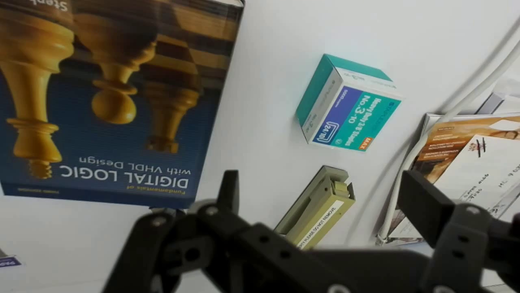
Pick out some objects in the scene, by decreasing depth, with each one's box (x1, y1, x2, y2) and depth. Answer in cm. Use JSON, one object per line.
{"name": "white handwritten paper", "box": [390, 135, 520, 238], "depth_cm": 43.8}
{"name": "teal staple box", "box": [297, 54, 403, 151], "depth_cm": 27.0}

